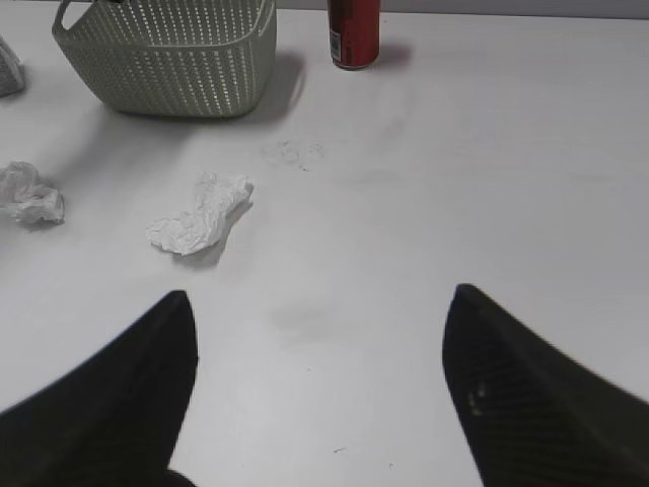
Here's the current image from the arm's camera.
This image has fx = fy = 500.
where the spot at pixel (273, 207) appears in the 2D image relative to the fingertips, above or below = above
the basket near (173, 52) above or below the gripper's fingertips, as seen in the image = above
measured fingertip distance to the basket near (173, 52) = 0.388 meters
